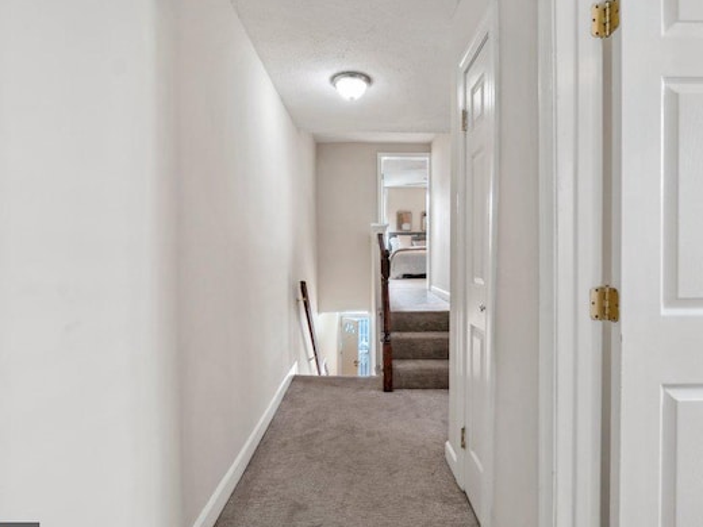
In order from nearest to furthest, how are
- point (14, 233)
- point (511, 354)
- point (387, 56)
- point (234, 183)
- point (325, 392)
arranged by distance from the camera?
point (14, 233) < point (511, 354) < point (234, 183) < point (387, 56) < point (325, 392)

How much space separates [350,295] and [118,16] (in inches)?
197

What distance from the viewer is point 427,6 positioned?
209 cm

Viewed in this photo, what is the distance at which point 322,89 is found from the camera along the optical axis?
10.7ft

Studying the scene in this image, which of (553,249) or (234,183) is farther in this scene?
(234,183)

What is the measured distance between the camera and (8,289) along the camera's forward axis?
2.68 ft

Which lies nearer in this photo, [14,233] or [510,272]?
[14,233]

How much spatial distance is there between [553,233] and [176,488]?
1.50 metres

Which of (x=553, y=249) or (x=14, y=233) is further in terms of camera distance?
(x=553, y=249)

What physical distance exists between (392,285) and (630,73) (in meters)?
5.64

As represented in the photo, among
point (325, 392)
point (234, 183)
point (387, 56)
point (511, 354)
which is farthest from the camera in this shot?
point (325, 392)

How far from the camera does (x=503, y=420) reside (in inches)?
55.0

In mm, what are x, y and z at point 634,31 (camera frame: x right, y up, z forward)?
(720, 588, 970)

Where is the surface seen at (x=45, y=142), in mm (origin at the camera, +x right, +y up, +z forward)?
(-641, 255, 894)

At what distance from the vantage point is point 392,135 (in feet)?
18.1

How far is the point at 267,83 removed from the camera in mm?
2966

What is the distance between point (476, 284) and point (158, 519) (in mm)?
1447

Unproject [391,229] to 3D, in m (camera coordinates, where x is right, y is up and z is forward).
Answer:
(1.19, 1.00, 11.60)

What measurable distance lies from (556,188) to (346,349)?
768cm

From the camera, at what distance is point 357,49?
8.46 ft

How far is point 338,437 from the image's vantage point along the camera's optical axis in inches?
100

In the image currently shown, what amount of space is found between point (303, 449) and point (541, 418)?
5.48 feet

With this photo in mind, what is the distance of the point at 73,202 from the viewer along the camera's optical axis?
3.19ft
